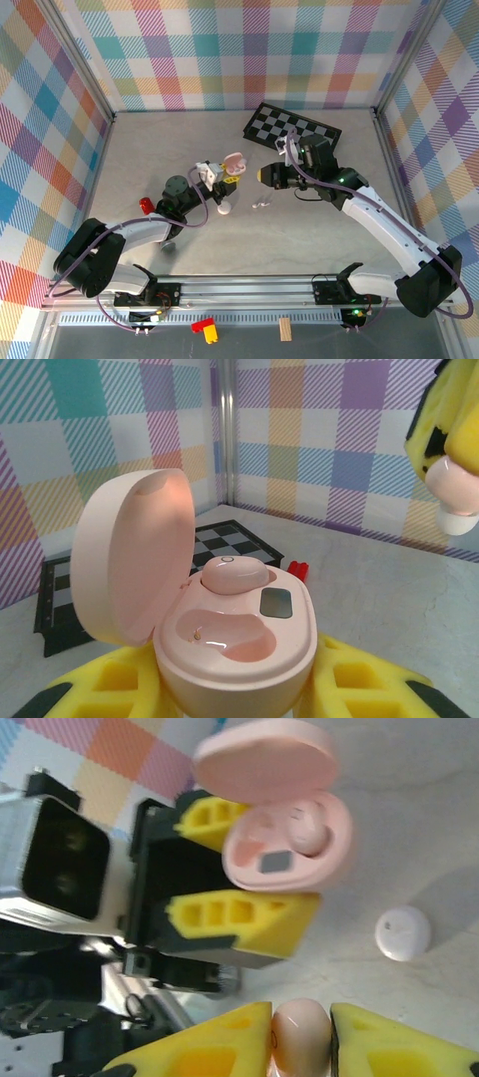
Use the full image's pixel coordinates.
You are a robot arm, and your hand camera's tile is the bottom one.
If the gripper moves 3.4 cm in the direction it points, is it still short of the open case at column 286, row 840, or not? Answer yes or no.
yes
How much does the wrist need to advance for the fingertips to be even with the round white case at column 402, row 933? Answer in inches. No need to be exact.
8 in
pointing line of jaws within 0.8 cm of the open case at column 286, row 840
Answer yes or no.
no
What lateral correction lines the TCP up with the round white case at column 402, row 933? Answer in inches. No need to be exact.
right: 3 in
